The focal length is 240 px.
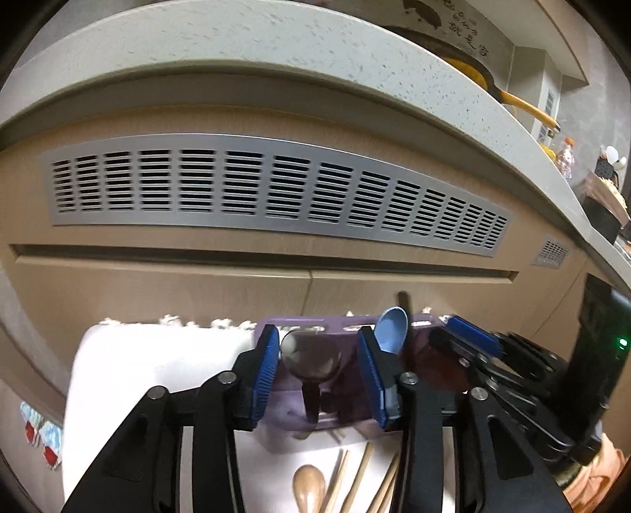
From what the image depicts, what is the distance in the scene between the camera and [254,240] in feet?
0.711

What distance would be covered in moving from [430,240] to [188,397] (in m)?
0.277

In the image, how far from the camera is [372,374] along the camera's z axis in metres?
0.088

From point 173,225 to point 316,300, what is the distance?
17.8cm

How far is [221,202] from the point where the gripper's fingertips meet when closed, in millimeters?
131

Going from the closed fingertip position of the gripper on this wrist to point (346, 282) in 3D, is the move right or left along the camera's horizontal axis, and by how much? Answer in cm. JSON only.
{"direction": "right", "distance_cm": 3.4}

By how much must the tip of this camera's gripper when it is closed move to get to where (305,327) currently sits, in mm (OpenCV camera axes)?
(-9, 15, 64)

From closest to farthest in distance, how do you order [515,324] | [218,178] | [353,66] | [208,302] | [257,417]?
[257,417] → [353,66] → [218,178] → [208,302] → [515,324]

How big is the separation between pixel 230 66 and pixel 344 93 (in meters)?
0.087

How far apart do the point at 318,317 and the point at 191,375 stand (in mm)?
160

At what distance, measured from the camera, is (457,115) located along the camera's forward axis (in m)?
0.151

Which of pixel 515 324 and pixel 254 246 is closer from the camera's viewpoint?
pixel 254 246

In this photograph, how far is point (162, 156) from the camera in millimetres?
148

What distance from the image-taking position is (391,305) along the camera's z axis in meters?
0.323

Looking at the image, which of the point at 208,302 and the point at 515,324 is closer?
the point at 208,302

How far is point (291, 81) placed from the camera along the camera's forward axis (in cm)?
13.3

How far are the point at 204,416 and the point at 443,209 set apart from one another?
0.907 feet

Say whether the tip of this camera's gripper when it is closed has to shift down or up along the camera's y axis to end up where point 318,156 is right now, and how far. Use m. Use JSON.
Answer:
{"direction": "up", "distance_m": 0.124}

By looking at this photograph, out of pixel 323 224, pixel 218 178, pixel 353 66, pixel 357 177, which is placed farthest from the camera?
pixel 323 224

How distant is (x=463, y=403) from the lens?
2.41 inches

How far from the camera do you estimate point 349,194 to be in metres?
0.208

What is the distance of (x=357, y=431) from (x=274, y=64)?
0.330 m

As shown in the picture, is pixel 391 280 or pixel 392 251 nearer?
pixel 392 251

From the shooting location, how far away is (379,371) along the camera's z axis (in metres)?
0.086

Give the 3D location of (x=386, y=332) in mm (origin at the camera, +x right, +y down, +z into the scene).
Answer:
(58, 55, 191)

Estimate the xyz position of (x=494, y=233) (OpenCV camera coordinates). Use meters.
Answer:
(0.262, -0.049, 0.286)

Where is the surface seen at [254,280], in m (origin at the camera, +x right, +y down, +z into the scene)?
(-0.065, 0.015, 0.250)
